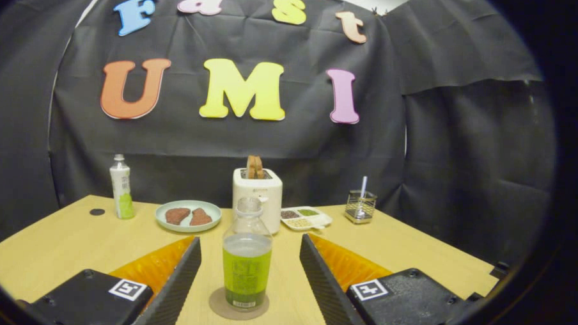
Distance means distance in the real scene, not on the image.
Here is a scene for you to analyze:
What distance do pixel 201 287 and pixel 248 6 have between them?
1238 mm

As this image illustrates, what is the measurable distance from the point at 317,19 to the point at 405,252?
1223mm

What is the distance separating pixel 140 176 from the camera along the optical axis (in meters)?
0.65

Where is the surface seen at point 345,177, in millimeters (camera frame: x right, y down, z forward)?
(267, 80, 939)

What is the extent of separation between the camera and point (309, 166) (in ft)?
2.86

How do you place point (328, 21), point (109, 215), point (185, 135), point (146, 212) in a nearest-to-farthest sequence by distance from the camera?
point (109, 215) < point (146, 212) < point (185, 135) < point (328, 21)

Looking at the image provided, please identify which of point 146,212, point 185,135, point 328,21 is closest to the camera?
point 146,212

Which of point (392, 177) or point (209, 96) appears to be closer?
point (209, 96)

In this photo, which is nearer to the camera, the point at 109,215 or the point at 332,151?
the point at 109,215

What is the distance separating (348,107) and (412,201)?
675mm

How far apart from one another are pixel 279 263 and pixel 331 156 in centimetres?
61.8

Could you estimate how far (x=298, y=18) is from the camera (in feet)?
2.67

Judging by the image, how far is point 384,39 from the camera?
97.7cm

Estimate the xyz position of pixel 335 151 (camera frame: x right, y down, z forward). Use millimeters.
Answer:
(212, -56, 909)

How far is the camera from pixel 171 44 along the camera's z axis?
635mm

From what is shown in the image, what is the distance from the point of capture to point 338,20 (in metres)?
0.89

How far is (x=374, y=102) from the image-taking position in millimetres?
979

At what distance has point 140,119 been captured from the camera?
0.63 m

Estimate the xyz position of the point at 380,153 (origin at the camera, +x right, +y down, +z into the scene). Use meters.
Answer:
(0.479, -0.047, 0.993)

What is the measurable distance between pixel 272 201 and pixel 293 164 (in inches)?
14.22

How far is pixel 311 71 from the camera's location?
0.85m

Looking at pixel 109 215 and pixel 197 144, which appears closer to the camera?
pixel 109 215

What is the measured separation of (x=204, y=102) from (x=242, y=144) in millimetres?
243
